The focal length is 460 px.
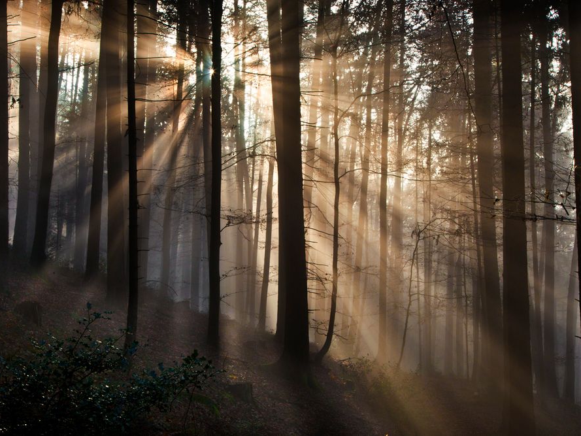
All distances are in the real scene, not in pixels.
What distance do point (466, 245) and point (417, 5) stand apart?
16566 mm

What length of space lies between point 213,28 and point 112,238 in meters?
6.69

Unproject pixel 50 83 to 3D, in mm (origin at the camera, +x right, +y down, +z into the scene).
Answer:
(-7327, -4111, 13897)

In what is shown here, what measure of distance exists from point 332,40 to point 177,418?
11.9 m

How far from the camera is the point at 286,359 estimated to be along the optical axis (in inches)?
422

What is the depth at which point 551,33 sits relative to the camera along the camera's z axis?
1214cm

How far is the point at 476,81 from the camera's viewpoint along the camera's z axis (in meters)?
11.7

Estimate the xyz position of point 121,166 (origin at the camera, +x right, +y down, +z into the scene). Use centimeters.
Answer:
(-516, -157, 1390)

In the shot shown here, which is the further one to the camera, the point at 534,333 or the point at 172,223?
the point at 172,223

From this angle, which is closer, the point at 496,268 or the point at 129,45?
the point at 129,45

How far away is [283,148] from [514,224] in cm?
514

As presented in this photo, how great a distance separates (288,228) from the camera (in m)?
10.6

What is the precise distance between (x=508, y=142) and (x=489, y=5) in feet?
11.8

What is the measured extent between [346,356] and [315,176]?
904 cm

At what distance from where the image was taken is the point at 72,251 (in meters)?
34.1

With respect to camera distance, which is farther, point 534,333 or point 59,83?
point 59,83

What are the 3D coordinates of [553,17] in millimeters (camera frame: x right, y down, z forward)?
(6354, -4840, 11268)

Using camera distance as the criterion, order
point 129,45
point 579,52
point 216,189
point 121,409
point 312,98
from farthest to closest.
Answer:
point 312,98, point 216,189, point 129,45, point 579,52, point 121,409

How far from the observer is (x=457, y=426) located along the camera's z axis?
12479 mm

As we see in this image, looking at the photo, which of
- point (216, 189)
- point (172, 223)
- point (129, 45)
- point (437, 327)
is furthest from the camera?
point (437, 327)

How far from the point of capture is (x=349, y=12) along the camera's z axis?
13.0 metres

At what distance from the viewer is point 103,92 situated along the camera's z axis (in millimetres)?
15604

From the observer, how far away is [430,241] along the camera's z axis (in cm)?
2631
